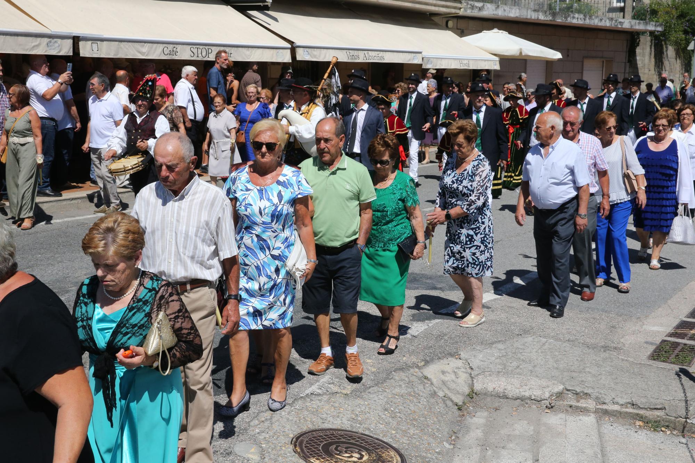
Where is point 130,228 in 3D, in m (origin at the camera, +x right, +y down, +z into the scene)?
(-0.89, -0.01, 3.02)

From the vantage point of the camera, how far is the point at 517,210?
7023 millimetres

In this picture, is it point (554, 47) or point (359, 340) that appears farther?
point (554, 47)

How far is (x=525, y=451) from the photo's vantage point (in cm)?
466

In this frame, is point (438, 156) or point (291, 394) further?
point (438, 156)

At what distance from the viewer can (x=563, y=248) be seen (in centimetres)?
667

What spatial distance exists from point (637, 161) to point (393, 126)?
3.62 m

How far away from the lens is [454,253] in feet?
20.9

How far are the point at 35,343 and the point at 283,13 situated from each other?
603 inches

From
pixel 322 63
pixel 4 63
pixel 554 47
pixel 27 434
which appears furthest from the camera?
pixel 554 47

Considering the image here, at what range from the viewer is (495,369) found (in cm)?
554

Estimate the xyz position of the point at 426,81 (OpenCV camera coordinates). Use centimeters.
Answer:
(187, -358, 1741)

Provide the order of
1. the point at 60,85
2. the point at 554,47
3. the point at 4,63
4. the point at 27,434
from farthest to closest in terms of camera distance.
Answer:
the point at 554,47
the point at 4,63
the point at 60,85
the point at 27,434

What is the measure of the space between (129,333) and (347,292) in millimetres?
2281

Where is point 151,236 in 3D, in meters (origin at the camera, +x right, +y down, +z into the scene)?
(-1.04, 0.02, 3.88)

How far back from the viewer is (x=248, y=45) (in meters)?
13.7

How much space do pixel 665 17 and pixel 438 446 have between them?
111ft

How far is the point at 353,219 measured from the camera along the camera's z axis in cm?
507

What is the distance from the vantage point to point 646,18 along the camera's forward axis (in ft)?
109

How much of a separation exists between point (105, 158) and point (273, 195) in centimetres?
371

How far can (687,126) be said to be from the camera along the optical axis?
29.9ft

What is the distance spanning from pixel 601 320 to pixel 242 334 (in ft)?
12.4

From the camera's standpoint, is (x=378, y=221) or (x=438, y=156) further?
(x=438, y=156)
